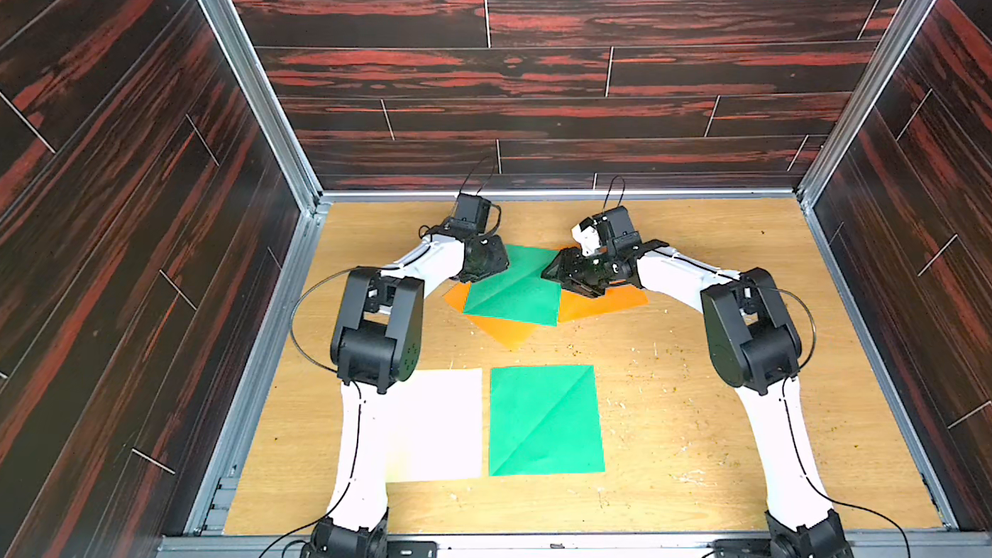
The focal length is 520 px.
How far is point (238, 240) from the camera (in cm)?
97.4
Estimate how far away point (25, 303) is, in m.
0.57
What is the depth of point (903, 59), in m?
0.95
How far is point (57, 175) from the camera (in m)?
0.60
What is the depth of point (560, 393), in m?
0.93
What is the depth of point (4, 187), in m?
0.54
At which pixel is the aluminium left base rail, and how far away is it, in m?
(210, 515), 0.823 m
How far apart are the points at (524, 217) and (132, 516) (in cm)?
83.8
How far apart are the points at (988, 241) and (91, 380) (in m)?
1.25
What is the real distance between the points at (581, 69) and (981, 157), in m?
0.65
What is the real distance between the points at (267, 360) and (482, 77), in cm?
67.9
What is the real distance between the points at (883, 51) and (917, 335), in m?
0.52
